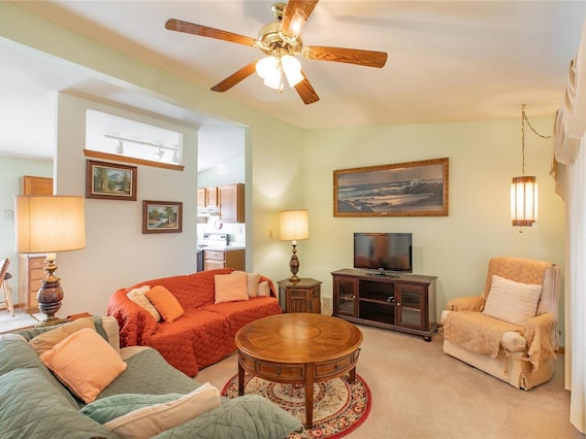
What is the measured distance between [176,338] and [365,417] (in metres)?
1.64

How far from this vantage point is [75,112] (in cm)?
338

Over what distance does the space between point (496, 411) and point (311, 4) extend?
9.55 feet

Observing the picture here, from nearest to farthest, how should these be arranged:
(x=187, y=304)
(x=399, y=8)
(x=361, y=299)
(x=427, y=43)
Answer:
1. (x=399, y=8)
2. (x=427, y=43)
3. (x=187, y=304)
4. (x=361, y=299)

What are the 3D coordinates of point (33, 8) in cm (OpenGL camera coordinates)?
(-178, 145, -212)

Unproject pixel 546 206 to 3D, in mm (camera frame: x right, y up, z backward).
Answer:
(2763, 140, -3117)

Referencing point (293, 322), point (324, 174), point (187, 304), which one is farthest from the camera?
point (324, 174)

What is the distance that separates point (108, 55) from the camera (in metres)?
2.59

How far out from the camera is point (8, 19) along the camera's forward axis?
2.08 metres

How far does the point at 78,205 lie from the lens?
2.08 metres

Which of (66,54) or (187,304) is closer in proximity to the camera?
(66,54)

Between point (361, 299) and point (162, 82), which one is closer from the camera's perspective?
point (162, 82)

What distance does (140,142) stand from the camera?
4.43 meters

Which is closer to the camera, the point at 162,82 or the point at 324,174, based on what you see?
the point at 162,82

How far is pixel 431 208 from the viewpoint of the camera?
12.5 ft

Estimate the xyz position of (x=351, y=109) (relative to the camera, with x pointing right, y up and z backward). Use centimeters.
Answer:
(72, 135, -363)

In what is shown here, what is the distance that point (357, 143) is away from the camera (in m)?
4.41

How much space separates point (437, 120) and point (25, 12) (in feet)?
13.0

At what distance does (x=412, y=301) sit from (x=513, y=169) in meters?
1.92

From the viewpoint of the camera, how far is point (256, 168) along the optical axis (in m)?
4.05

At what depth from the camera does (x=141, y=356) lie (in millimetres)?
2094

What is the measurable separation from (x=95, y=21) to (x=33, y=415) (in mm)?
2502

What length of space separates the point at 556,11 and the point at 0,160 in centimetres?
723
